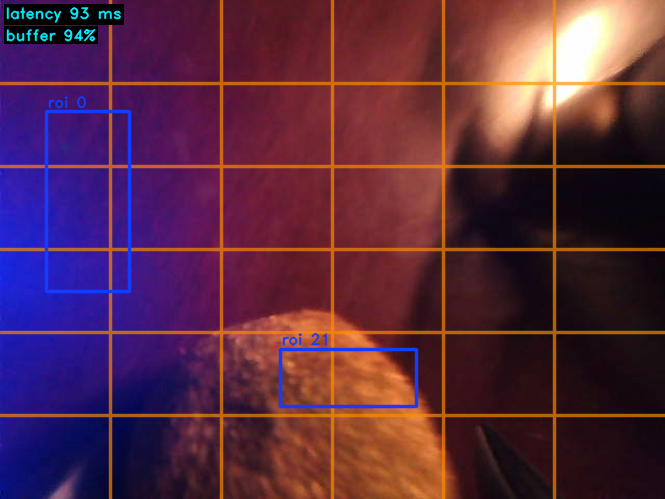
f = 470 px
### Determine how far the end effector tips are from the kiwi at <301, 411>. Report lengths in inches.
0.2 inches

